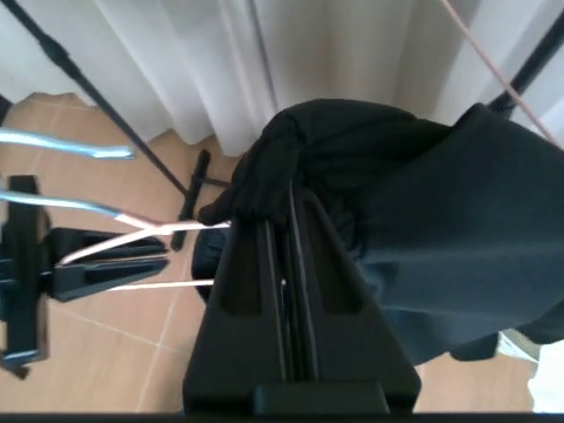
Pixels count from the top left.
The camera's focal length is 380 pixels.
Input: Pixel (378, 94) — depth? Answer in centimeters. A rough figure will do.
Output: 100 cm
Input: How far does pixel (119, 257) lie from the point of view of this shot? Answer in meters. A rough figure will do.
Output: 0.29 m
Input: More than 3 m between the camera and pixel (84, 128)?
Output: Nope
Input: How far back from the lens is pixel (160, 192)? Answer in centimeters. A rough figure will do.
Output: 151 cm
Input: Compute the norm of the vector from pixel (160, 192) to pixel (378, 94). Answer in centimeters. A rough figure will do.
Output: 92 cm
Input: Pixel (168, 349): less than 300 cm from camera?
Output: Yep
